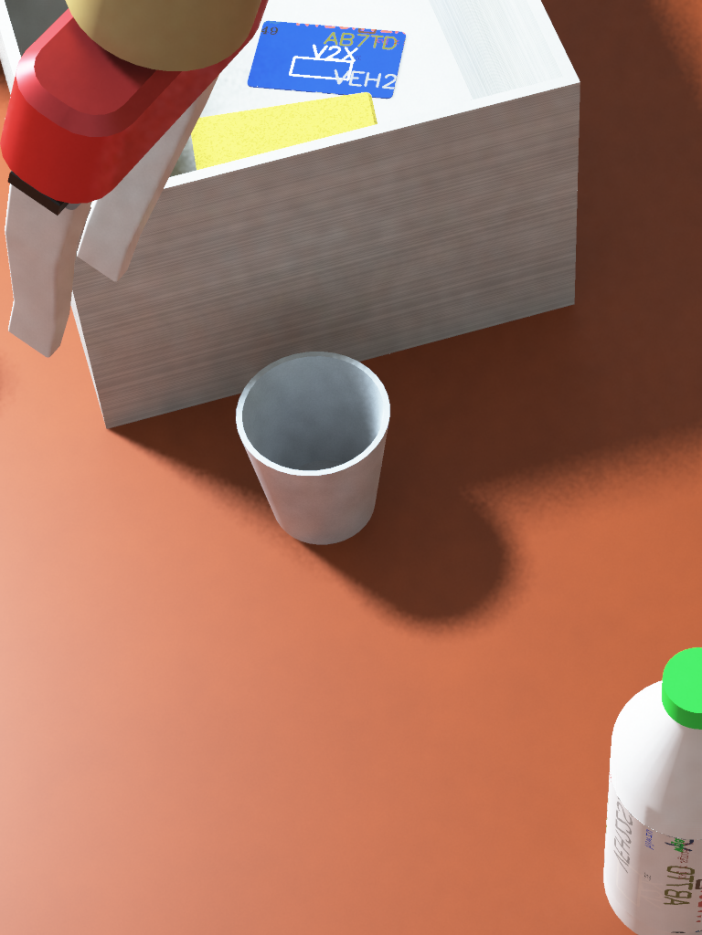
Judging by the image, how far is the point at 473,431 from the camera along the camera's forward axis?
1246mm

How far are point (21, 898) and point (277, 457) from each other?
0.850ft

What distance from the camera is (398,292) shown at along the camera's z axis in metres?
1.239

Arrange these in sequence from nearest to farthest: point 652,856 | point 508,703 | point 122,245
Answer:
point 122,245
point 652,856
point 508,703

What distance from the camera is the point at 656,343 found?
127.1 centimetres

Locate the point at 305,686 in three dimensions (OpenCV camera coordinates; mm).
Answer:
(-22, 106, 1164)

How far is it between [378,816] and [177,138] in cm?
40.8

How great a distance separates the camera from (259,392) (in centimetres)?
118.1

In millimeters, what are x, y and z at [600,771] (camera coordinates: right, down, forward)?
(118, 143, 1128)

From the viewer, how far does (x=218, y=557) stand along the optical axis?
3.971ft

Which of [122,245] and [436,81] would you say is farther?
[436,81]

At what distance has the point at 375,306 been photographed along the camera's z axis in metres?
1.243

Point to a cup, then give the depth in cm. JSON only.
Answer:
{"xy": [316, 434], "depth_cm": 122.2}

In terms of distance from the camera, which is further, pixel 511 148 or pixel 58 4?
pixel 58 4

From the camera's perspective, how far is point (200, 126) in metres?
1.342

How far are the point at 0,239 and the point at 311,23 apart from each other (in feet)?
0.767

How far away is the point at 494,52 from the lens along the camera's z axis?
1.290m

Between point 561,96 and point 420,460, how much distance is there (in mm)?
205
